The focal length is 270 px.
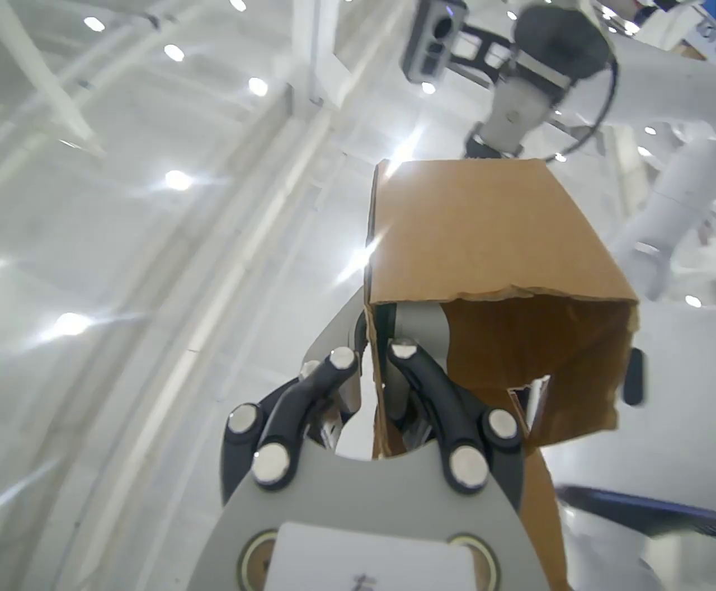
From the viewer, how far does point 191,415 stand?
341.1cm

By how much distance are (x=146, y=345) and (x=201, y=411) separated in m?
1.106

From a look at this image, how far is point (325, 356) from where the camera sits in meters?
0.093

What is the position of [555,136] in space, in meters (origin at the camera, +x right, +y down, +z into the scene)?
(3.557, -2.684, 4.868)

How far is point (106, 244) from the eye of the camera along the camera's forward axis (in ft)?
9.785

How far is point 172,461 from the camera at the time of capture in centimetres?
316.0

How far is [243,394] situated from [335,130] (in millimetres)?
4682

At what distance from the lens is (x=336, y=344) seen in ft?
0.318

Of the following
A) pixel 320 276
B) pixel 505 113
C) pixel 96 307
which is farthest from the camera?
pixel 320 276

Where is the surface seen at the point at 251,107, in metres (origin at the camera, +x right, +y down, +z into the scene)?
(-1.813, -2.826, 4.234)

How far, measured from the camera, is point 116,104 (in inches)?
132.47

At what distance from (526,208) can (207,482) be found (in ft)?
14.543

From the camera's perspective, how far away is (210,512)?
3.027 meters

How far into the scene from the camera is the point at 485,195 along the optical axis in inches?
4.31

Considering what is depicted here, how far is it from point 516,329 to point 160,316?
4.350 metres

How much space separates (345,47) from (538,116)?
256.61 inches

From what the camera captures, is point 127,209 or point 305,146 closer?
point 127,209

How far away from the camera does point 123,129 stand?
3.335m

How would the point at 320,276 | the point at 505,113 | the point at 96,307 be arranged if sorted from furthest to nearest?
the point at 320,276 > the point at 96,307 > the point at 505,113

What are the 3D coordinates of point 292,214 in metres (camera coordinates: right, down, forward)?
(-1.196, -1.145, 4.568)

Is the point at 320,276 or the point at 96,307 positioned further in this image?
the point at 320,276

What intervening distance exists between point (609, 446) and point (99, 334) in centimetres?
425.5

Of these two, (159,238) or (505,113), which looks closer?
(505,113)
